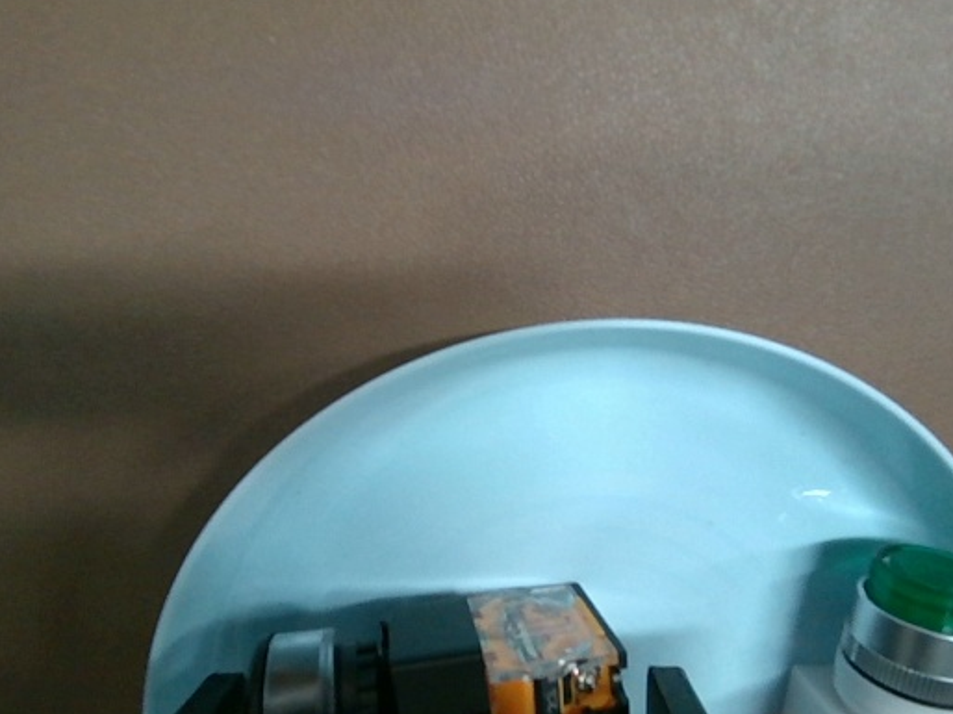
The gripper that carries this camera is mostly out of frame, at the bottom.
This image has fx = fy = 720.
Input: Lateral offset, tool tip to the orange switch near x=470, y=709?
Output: Roughly 0.2in right.
